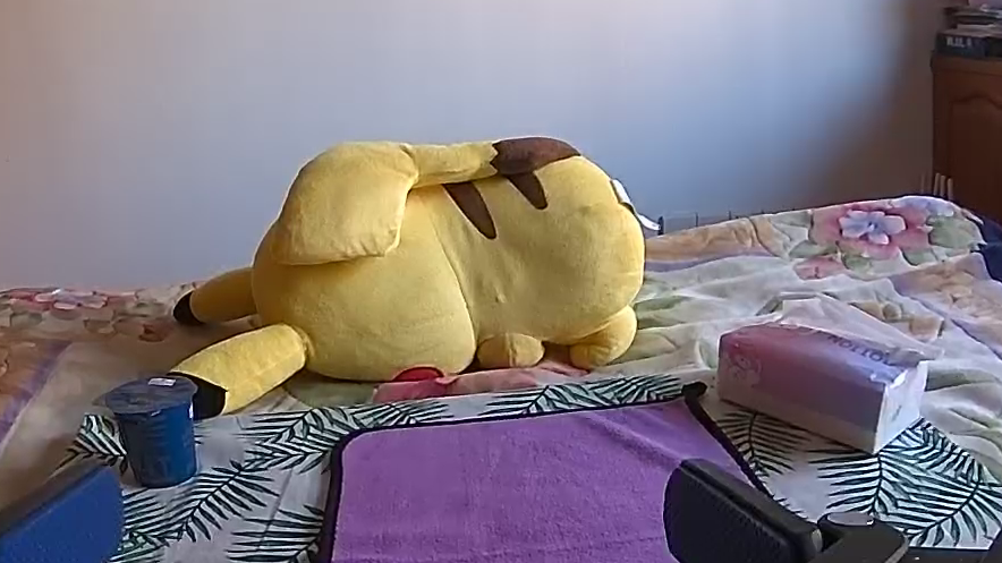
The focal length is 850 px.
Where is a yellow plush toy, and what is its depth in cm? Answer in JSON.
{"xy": [449, 281], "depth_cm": 77.5}
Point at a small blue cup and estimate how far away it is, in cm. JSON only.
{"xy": [156, 431], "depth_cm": 56.5}
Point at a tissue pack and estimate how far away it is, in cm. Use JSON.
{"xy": [823, 383], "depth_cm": 54.9}
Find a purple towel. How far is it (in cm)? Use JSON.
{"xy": [517, 519], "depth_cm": 50.0}
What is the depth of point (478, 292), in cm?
78.2
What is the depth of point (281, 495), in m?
0.557
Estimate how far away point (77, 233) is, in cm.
181.2
